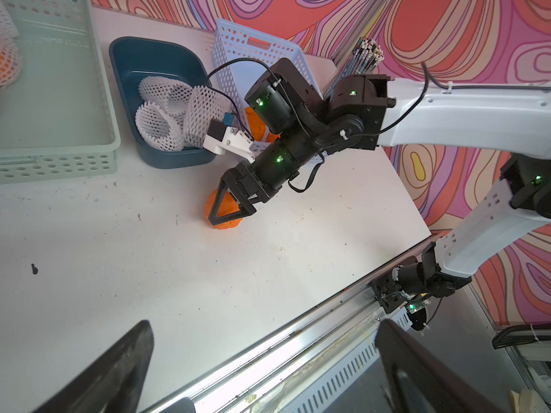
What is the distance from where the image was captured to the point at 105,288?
300 mm

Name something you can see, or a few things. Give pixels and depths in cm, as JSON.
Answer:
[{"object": "rail", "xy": [290, 343], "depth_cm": 39.2}]

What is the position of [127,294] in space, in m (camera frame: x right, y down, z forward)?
(-0.204, 0.114, 0.309)

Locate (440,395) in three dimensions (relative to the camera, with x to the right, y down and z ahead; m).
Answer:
(0.045, 0.049, 0.066)

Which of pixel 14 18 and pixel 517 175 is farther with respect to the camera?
pixel 14 18

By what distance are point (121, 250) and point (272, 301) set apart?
252 mm

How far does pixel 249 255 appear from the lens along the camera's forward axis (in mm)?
419

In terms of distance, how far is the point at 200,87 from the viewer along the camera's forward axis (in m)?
0.403

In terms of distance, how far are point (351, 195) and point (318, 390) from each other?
0.415 m

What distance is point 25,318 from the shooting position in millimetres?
253

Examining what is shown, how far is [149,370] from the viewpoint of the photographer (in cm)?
29.0

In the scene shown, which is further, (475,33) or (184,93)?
(475,33)

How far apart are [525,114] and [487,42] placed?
55.6 centimetres

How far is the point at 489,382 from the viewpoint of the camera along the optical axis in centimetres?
59.0

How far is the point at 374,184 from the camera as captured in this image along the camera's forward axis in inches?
27.60

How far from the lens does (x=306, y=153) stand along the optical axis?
31.0 centimetres

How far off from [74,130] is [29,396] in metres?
0.332

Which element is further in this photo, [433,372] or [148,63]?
[148,63]
